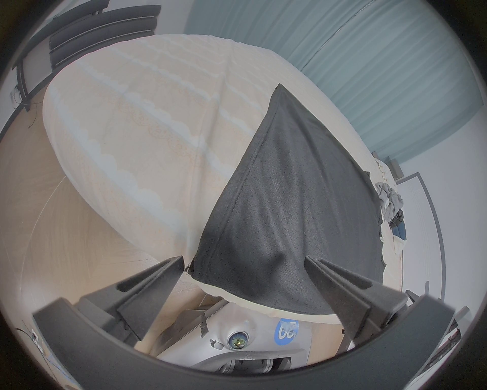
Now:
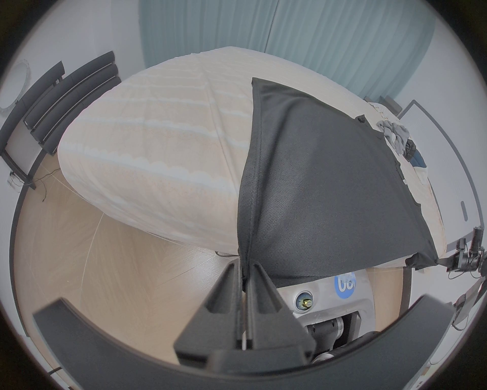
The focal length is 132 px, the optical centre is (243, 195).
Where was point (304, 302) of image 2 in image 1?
[238, 342]
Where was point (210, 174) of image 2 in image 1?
[163, 200]
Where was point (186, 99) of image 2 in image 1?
[188, 82]
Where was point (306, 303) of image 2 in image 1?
[239, 343]
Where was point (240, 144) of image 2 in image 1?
[222, 169]
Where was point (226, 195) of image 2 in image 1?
[173, 236]
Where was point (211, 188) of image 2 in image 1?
[157, 220]
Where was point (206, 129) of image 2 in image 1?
[188, 130]
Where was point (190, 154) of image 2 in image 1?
[151, 160]
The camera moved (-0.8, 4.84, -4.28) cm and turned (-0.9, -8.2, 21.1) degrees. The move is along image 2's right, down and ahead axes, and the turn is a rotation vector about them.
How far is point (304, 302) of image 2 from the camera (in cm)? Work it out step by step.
Same point in image 1: (238, 342)
Lens distortion: too large to triangulate
Depth ≈ 23.0 cm
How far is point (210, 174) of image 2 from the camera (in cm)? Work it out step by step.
Same point in image 1: (163, 200)
Lens distortion: too large to triangulate
Depth ≈ 15.2 cm
